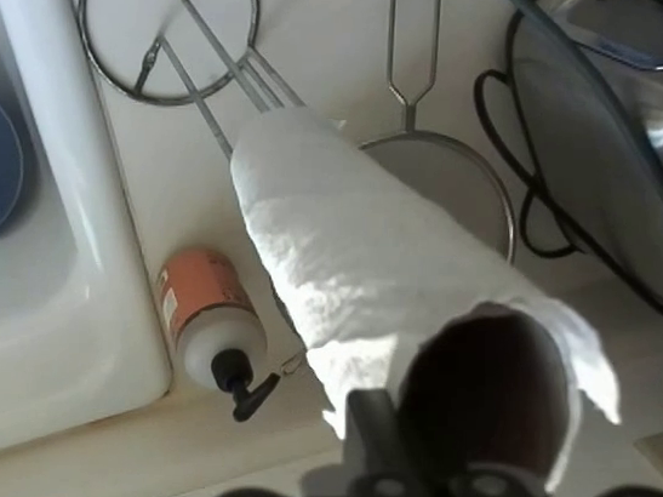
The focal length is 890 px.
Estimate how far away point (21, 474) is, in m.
0.788
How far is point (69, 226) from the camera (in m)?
0.706
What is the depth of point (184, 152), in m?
0.663
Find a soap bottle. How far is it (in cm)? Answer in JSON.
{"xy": [216, 332], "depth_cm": 63.6}
